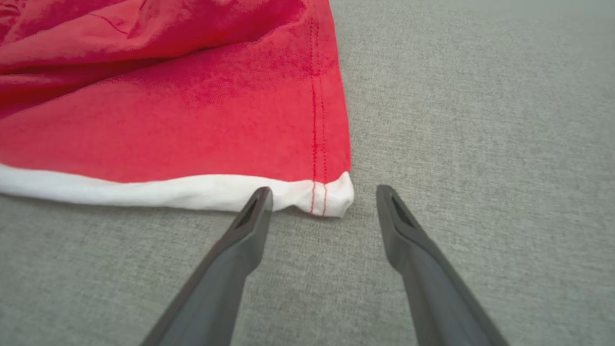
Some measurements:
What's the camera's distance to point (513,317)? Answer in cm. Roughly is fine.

9cm

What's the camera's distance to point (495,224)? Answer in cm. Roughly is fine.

11cm

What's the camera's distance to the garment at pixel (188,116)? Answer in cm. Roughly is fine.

14cm

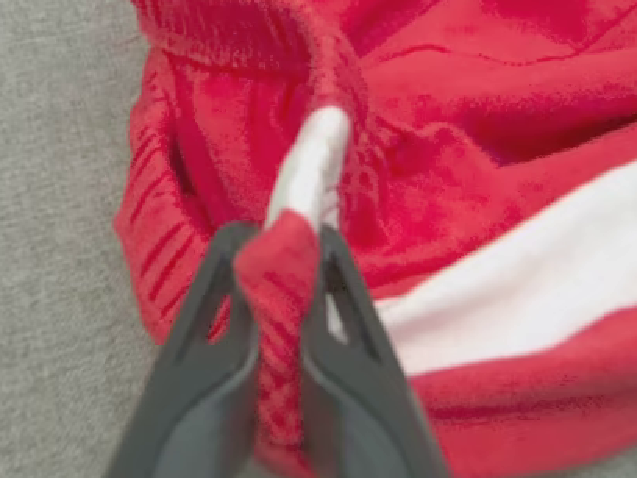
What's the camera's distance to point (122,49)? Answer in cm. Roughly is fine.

19cm

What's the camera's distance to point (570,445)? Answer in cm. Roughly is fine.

14cm

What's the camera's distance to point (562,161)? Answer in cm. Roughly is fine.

16cm

